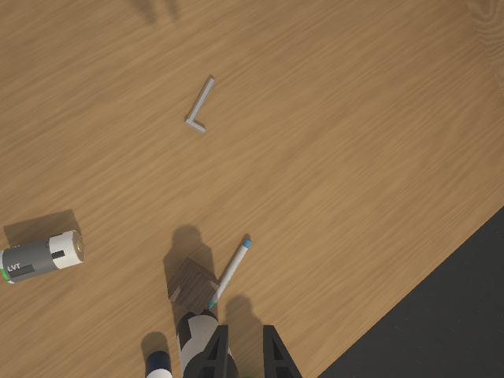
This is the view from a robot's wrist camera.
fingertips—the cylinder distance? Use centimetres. 24.7 cm
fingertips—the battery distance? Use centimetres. 23.8 cm
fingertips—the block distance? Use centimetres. 19.6 cm
